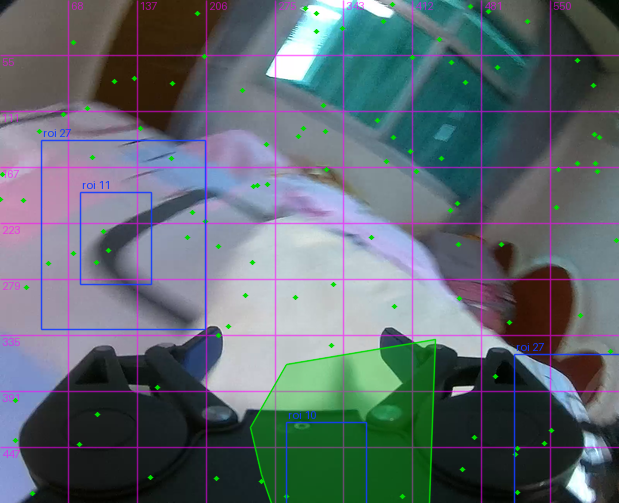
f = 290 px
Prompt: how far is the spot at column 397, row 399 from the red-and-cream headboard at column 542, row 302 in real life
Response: Somewhere around 1.72 m.

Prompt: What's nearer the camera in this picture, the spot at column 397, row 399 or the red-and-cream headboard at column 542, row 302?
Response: I'd say the spot at column 397, row 399.

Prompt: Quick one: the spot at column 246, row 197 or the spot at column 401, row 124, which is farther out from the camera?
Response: The spot at column 401, row 124.

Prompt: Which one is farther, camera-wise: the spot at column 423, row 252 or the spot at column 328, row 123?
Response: The spot at column 328, row 123 sits farther back.

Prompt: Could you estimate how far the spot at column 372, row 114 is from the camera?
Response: About 1.57 m from the camera.

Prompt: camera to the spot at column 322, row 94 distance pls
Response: Close to 1.52 m.

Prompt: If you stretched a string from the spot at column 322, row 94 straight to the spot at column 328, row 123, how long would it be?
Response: About 0.20 m apart.

